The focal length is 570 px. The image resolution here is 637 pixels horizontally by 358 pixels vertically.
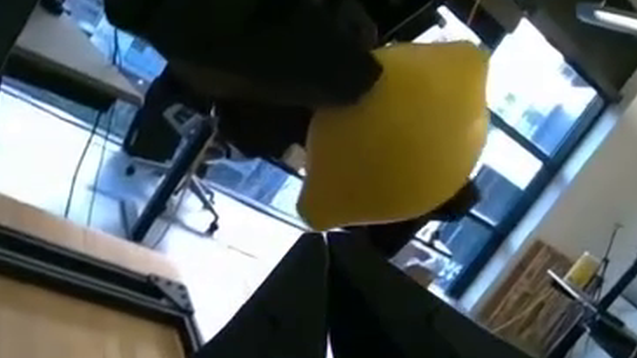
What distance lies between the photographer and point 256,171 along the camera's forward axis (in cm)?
421.3

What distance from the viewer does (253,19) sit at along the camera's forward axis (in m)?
0.175

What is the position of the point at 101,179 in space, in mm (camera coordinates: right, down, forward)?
(-1273, 5, 3217)

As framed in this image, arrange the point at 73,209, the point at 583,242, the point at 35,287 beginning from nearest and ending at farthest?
the point at 35,287 < the point at 73,209 < the point at 583,242

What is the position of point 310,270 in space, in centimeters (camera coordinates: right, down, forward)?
(-0.1, 1.4, 8.6)

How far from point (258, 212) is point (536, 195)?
106.38 inches

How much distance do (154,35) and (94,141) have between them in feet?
12.293

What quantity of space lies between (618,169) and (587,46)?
45.31 inches

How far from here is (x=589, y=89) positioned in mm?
5118

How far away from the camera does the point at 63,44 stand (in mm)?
1046

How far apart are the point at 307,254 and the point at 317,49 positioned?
7.1cm

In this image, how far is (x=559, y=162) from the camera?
5326 mm

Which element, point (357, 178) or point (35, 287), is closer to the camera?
point (357, 178)

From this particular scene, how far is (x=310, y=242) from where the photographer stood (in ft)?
0.326

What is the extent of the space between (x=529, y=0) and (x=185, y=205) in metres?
2.961

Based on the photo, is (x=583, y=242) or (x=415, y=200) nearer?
(x=415, y=200)

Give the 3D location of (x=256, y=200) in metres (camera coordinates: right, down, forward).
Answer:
(-0.482, 0.165, 4.333)

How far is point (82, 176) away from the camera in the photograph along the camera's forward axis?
3.096 m

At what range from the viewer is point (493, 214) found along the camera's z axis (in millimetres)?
5468

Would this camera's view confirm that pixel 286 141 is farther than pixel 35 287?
No

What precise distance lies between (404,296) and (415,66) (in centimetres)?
7.4

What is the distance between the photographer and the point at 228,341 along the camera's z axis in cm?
6.4

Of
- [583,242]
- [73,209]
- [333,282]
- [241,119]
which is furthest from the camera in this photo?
[583,242]
